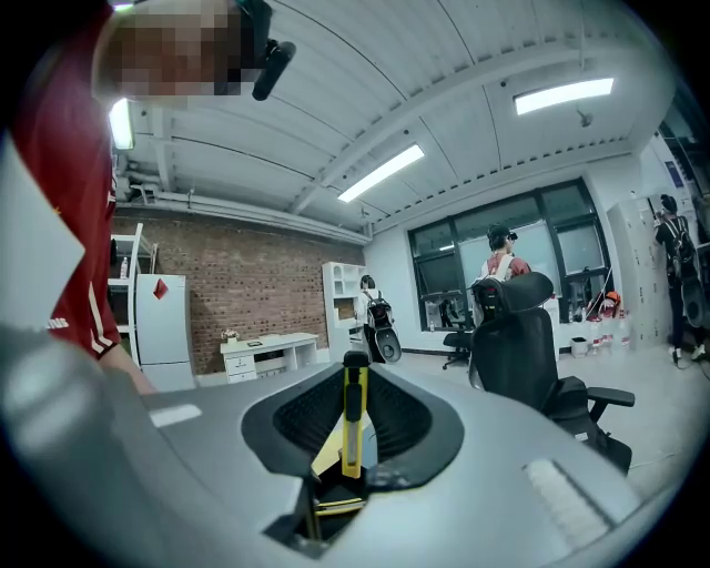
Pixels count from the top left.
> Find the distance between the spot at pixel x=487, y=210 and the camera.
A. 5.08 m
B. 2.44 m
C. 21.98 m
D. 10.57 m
B.
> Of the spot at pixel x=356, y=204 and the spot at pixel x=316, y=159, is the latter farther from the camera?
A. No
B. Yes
A.
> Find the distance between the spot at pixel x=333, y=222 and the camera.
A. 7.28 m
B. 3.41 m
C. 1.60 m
B.
